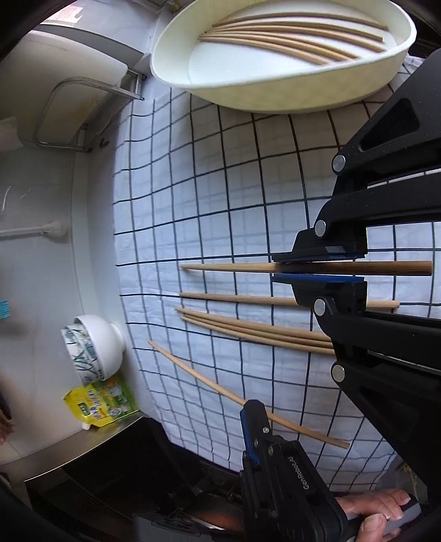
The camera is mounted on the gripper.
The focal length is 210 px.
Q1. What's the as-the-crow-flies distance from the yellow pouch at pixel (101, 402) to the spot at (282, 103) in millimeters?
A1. 610

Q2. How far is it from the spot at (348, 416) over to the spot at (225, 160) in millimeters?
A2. 319

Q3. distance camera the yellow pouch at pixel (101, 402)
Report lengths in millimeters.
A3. 350

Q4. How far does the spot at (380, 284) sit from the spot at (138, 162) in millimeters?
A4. 332

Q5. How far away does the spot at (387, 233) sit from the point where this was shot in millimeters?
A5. 136

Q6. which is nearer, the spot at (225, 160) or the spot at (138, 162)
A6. spot at (225, 160)

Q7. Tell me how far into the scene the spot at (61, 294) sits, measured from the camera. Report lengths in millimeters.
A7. 330

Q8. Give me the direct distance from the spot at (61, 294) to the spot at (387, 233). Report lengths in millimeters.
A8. 533

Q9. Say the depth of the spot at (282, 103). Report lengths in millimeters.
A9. 126

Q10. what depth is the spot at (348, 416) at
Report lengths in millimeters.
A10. 167

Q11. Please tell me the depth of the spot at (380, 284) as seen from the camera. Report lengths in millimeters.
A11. 146

